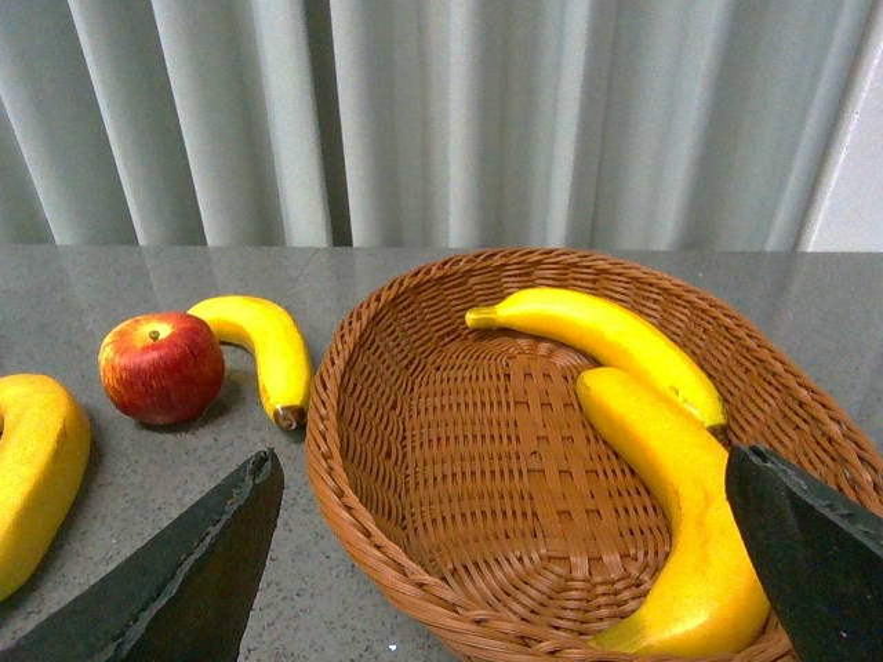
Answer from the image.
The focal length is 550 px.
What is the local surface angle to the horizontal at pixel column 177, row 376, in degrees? 74
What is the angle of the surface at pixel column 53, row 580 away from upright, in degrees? 90
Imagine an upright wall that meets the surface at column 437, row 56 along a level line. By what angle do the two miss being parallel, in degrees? 0
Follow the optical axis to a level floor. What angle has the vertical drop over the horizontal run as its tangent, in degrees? 29
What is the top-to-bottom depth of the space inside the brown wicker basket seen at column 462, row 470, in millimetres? 57
